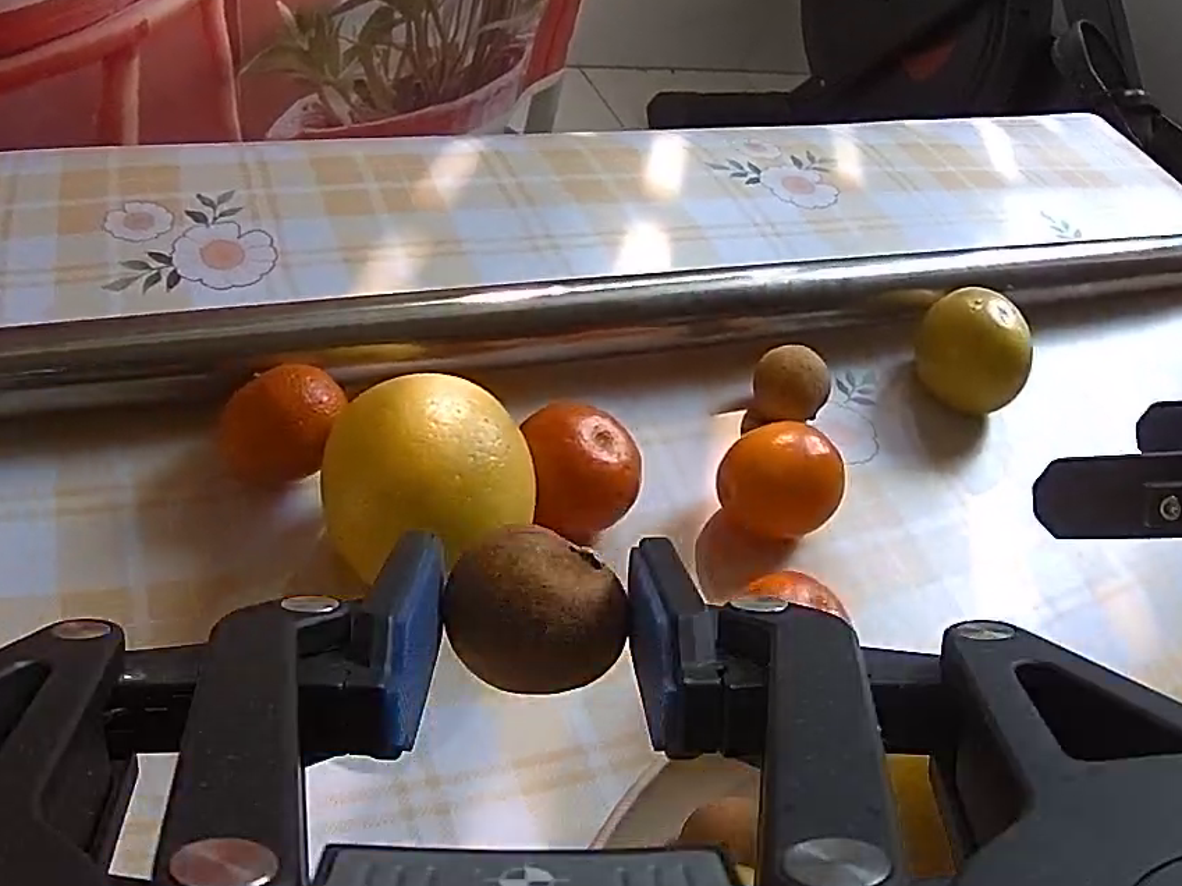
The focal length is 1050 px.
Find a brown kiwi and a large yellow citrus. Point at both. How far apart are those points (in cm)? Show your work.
Brown kiwi: pixel (536, 606), depth ~ 13.2 cm
Large yellow citrus: pixel (425, 470), depth ~ 24.5 cm
Offset across the image ~ 2.6 cm
Depth offset = 24.5 - 13.2 = 11.3 cm
Distance = sqrt(offset across the image**2 + depth offset**2) = sqrt(2.6**2 + 11.3**2) = 11.6 cm
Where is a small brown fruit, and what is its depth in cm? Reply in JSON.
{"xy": [790, 382], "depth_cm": 34.0}
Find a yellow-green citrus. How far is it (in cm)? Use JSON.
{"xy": [971, 347], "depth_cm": 35.4}
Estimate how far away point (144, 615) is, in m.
0.250
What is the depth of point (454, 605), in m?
0.137
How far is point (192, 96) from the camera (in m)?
0.701
